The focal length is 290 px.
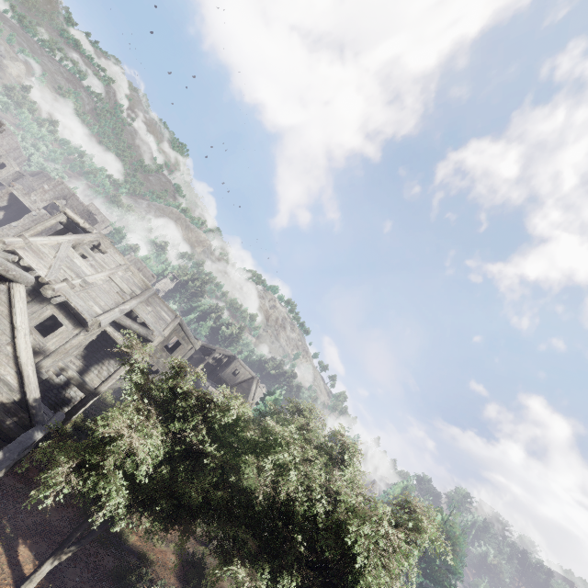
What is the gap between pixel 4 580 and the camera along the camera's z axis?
8.41m

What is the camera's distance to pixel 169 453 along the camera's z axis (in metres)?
9.25

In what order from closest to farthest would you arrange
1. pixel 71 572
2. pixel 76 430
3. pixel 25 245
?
pixel 71 572 → pixel 25 245 → pixel 76 430

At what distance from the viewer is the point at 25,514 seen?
1091cm

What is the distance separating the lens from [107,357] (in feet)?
58.8

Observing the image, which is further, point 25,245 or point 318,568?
point 25,245

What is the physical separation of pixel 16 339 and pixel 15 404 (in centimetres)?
212

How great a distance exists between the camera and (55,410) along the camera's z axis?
16688mm

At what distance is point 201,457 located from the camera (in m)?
9.62

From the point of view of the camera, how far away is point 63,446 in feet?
24.8

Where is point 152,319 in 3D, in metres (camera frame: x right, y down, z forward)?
(-8.37, 1.49, 17.33)

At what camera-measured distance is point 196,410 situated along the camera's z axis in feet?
31.6

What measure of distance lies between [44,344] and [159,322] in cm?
561

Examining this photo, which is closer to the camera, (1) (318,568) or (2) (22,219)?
(1) (318,568)

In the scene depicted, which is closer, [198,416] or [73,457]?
[73,457]

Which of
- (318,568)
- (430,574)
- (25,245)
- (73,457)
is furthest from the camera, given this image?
(430,574)

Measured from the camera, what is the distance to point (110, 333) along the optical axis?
16109 millimetres

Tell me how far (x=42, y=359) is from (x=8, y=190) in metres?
36.6

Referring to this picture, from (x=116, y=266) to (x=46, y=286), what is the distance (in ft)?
17.1

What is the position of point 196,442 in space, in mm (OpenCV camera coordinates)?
(-3320, 5035, 9977)

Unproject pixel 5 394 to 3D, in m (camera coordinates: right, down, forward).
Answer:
(-9.38, 3.26, 9.54)

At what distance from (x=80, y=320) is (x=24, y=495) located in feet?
23.3

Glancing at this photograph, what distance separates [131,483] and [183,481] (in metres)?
2.01
